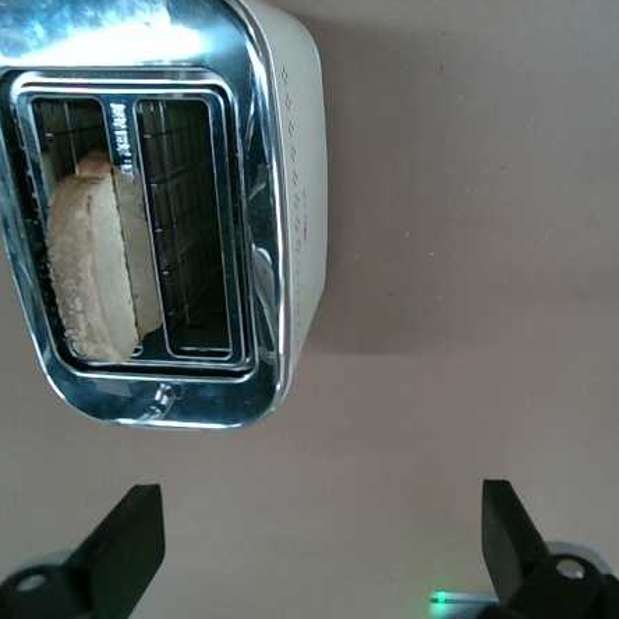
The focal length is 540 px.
Up or down in the image: which way must the bread slice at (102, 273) move to reach the toaster?
Answer:
Up
Is the gripper to the right or left of the toaster in the image?
Answer:
Right
To line up with the bread slice, should the gripper sidestep left or right?
Answer:
Left
